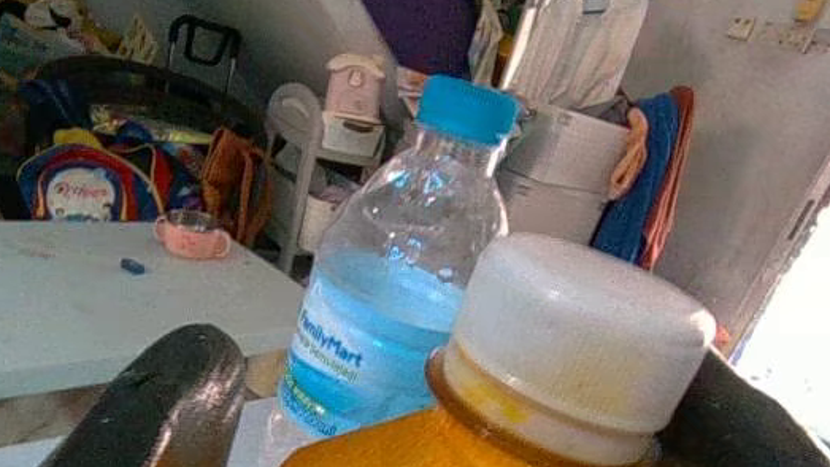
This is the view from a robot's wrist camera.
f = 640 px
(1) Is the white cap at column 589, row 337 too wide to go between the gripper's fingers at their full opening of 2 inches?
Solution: Nope.
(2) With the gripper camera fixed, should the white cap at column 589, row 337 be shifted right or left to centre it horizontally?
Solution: Left.
